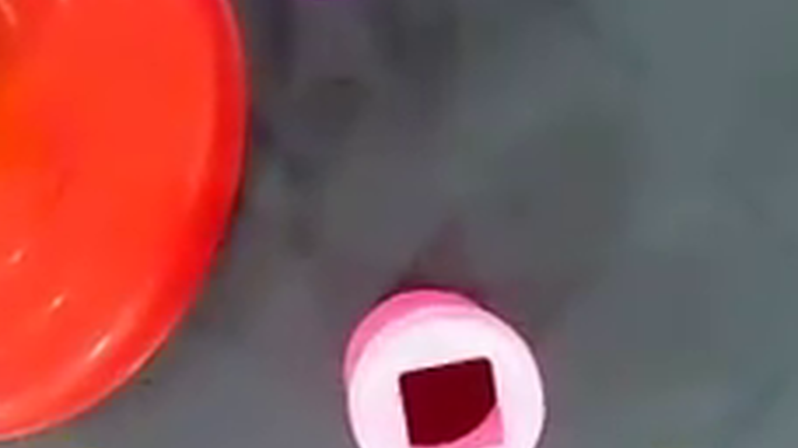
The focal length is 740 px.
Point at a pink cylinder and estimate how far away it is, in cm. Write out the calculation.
Position in the image: (442, 386)
Edges: (348, 395), (540, 395)
Apparent size = 540 - 348 = 192 px
Real size ~ 3.4 cm
Depth = focal length * real size / apparent size = 740 * 3.4 / 192 = 13.1 cm
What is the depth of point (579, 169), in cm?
18.7
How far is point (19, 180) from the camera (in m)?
0.157
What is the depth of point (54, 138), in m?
0.158
